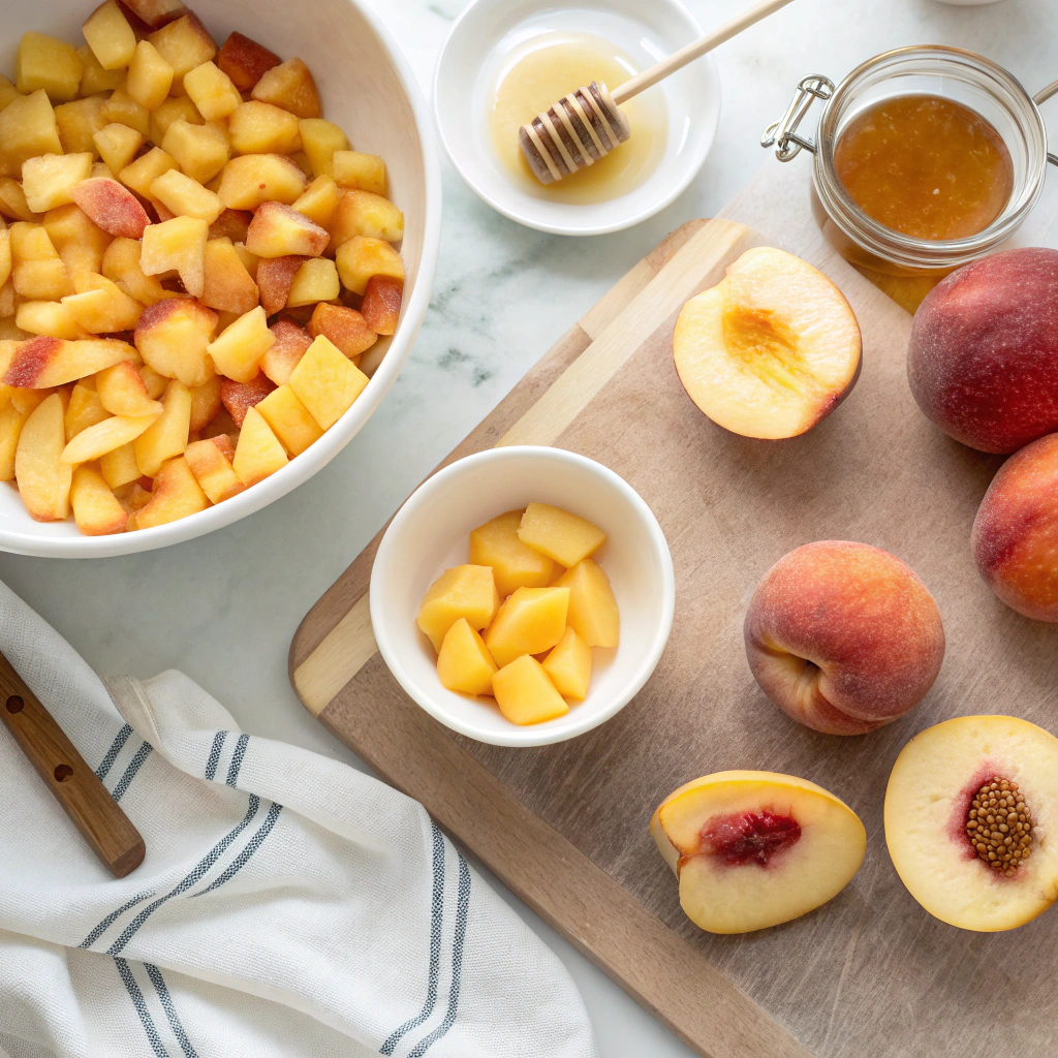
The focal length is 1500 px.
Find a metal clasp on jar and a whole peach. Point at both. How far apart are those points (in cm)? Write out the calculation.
Metal clasp on jar: at (795, 118), depth ~ 57.9 cm
Whole peach: at (843, 636), depth ~ 50.6 cm
Gap across the image ~ 19.5 cm
Depth gap = 57.9 - 50.6 = 7.3 cm
Straight-line distance = sqrt(gap across the image**2 + depth gap**2) = sqrt(19.5**2 + 7.3**2) = 20.8 cm
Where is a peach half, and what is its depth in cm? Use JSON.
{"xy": [756, 847], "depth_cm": 52.9}
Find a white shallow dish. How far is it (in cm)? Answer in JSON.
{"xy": [446, 547], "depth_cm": 56.4}
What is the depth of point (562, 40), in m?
0.623
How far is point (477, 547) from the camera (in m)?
0.554
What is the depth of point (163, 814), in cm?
56.7
